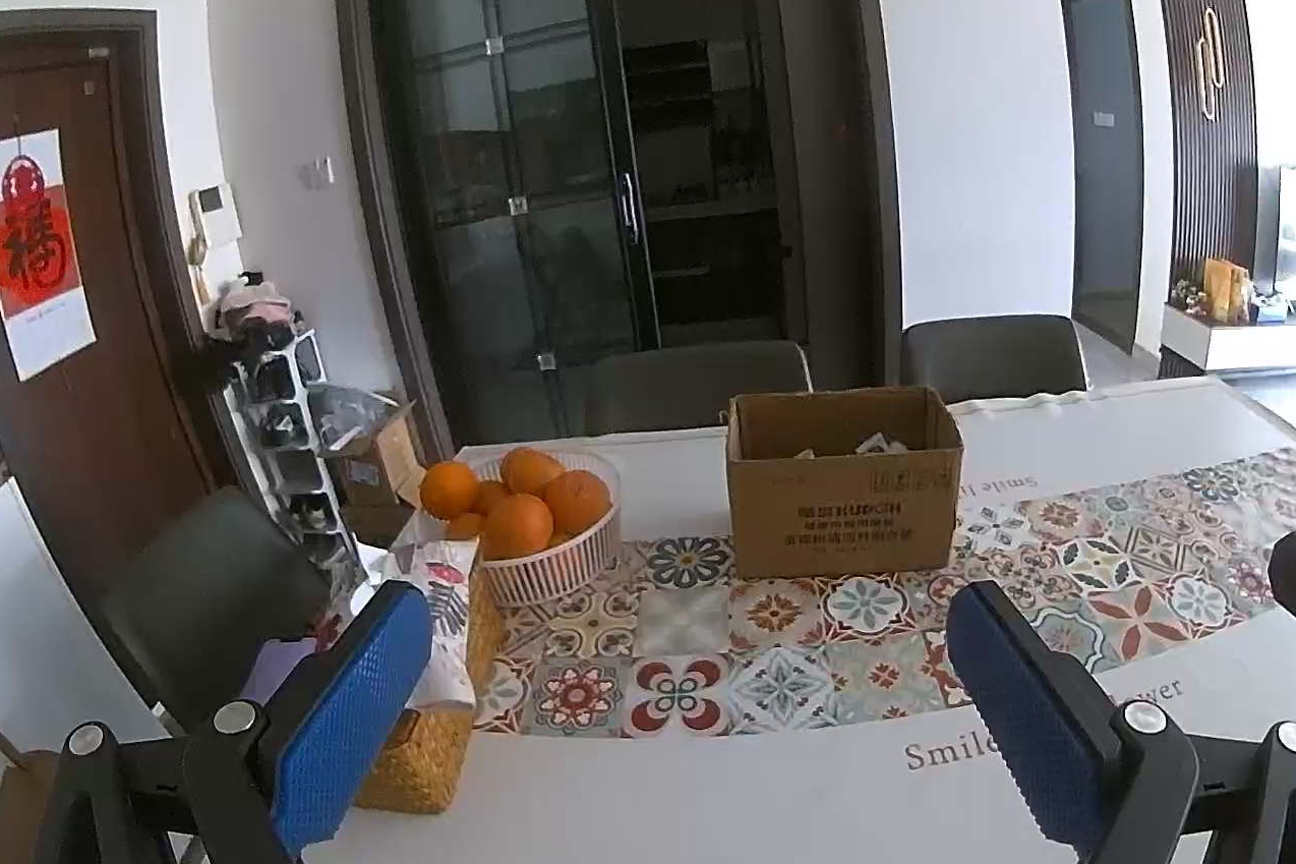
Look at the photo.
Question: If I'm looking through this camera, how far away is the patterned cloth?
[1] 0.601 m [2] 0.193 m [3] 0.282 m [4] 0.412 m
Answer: [1] 0.601 m

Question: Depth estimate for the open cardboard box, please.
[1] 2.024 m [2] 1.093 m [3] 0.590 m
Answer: [3] 0.590 m

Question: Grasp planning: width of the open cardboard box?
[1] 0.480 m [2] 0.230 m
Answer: [2] 0.230 m

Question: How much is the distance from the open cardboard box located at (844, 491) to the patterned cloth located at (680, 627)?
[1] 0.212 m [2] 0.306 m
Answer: [1] 0.212 m

